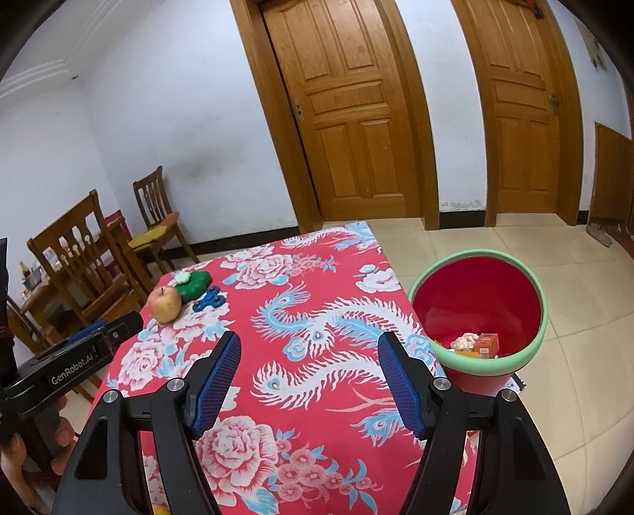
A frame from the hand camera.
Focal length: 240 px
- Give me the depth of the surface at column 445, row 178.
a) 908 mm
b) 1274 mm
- b
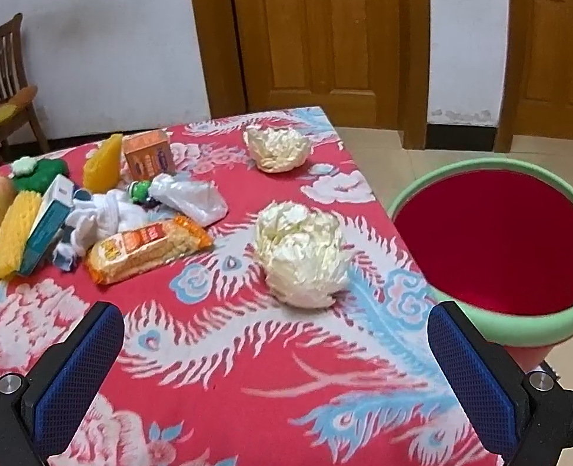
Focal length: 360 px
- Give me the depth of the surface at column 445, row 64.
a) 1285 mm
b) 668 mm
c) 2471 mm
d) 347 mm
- a
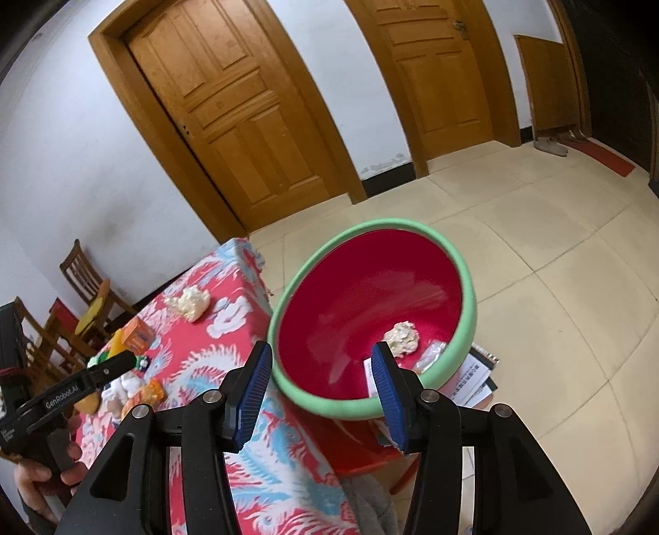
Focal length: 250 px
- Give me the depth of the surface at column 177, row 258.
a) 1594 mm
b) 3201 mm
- a
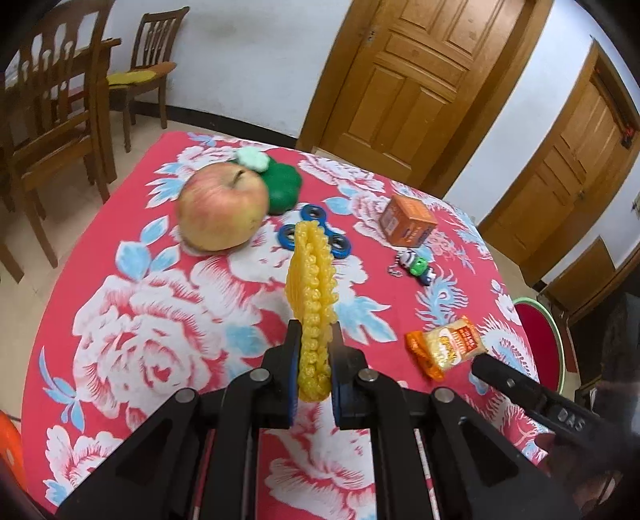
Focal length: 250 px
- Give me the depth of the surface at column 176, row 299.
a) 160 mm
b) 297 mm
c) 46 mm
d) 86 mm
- a
